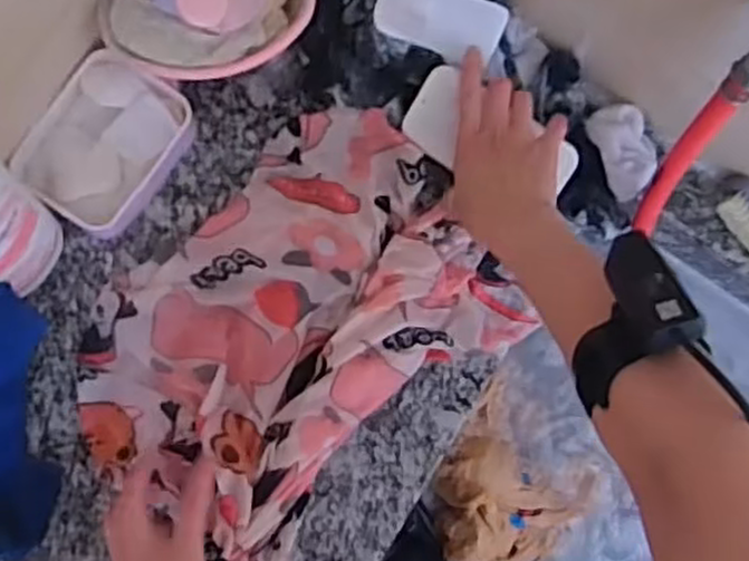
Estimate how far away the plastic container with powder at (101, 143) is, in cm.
64.2
